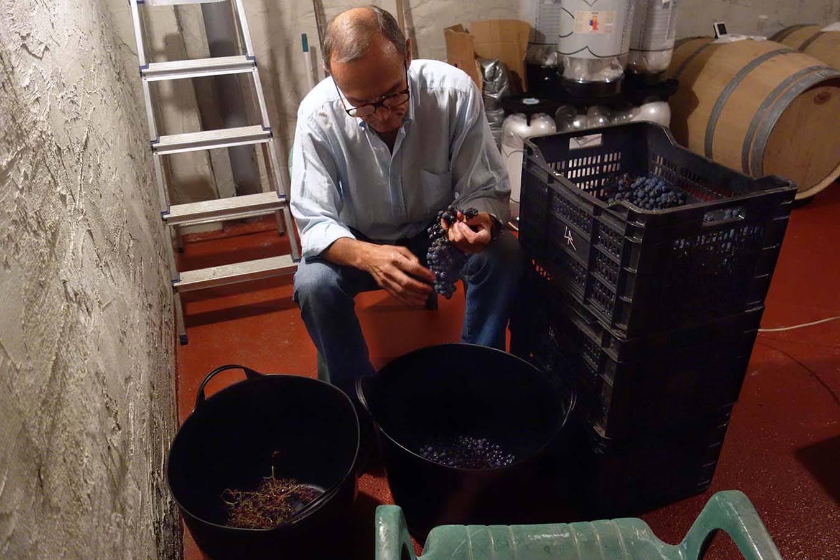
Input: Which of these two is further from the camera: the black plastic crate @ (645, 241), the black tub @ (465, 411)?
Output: The black tub is deeper.
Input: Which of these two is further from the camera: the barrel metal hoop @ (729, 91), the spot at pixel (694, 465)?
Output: The barrel metal hoop @ (729, 91) is deeper.
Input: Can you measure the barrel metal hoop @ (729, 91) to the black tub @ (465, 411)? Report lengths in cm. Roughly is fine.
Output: It comes to 183 centimeters.
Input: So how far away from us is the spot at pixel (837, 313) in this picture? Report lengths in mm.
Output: 2511 millimeters, roughly.
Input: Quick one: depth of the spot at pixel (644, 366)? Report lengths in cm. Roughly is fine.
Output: 164 centimeters, roughly.
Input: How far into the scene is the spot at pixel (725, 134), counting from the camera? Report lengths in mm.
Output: About 3011 millimeters.
